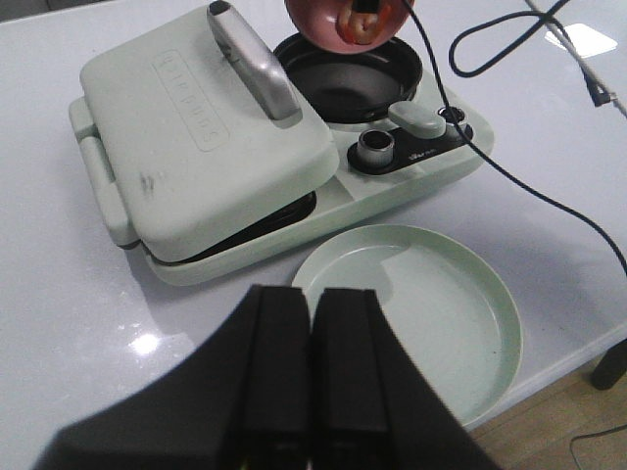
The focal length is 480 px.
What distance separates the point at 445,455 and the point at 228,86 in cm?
37.9

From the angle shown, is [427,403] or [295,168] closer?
[427,403]

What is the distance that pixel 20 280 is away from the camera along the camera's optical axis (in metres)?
0.43

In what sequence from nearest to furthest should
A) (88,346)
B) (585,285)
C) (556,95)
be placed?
(88,346) < (585,285) < (556,95)

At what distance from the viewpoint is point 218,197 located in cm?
34.7

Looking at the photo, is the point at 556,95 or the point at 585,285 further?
the point at 556,95

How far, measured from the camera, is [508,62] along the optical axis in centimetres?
66.4

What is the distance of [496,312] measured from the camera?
39.7 cm

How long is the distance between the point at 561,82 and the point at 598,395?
888mm

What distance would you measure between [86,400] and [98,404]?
1.0 centimetres

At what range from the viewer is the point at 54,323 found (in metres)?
0.40

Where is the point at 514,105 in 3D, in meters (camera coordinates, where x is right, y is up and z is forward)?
(0.249, 0.134, 0.600)

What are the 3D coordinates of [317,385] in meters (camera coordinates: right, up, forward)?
(0.001, -0.030, 0.085)

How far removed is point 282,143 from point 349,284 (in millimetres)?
140

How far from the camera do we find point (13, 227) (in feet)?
1.53

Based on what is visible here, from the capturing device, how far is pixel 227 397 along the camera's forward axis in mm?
73

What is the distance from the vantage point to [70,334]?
1.292ft

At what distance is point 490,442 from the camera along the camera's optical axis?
1096 mm

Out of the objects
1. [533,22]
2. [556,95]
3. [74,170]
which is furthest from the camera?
[533,22]

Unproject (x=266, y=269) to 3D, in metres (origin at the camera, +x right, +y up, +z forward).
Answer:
(-0.043, -0.051, 0.436)

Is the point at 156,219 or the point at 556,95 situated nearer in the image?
the point at 156,219

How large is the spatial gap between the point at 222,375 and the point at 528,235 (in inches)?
17.57

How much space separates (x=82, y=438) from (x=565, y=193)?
1.735 ft
